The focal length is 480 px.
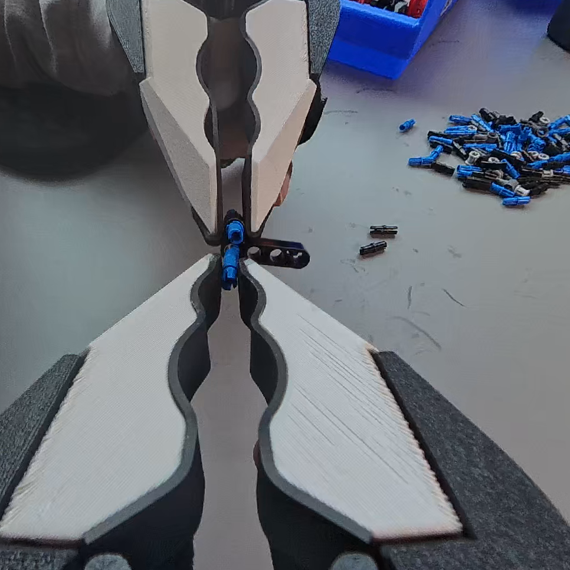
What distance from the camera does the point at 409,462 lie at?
75 millimetres

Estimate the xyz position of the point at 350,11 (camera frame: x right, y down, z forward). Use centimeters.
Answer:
(4.7, -20.8, 38.4)

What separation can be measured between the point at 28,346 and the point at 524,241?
0.959 ft

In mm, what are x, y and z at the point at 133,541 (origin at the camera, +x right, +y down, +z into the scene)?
(-21, 36, 63)

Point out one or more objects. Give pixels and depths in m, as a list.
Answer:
- short black beam (276, 254): 0.171 m

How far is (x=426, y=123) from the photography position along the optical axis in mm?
389

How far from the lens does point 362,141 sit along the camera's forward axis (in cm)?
36.2

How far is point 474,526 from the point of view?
0.067m

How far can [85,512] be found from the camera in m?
0.062

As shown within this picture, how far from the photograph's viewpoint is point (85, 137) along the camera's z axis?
0.302 metres

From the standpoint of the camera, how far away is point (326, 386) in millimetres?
89

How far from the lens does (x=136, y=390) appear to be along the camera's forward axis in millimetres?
83
